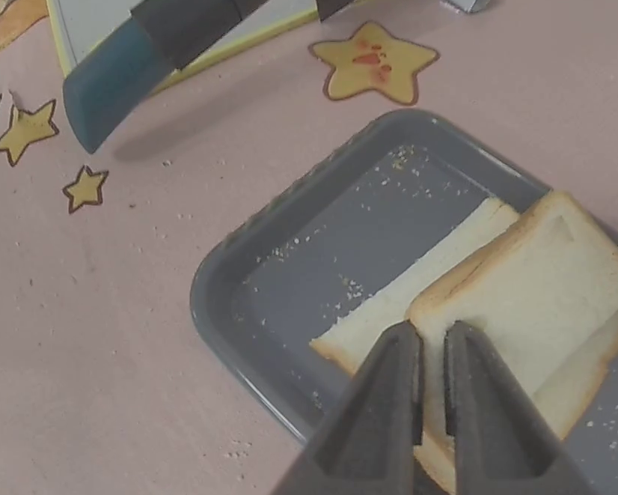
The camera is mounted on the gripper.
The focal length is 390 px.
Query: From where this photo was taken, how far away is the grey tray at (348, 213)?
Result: 13.3 centimetres
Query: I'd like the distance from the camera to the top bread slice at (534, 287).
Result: 8.9 centimetres
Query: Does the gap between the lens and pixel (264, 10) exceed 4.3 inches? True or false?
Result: true
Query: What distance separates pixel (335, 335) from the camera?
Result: 11.2 centimetres
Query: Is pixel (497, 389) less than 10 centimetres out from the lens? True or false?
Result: true
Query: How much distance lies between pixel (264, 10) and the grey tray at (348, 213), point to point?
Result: 13.2 centimetres
